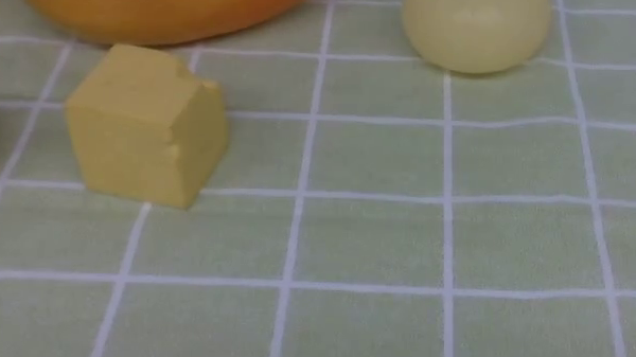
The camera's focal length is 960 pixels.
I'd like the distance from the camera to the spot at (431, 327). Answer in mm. 275 millimetres
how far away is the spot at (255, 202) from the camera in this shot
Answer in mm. 317 millimetres
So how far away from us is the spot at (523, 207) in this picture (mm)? 310 millimetres
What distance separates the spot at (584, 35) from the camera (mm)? 382 millimetres
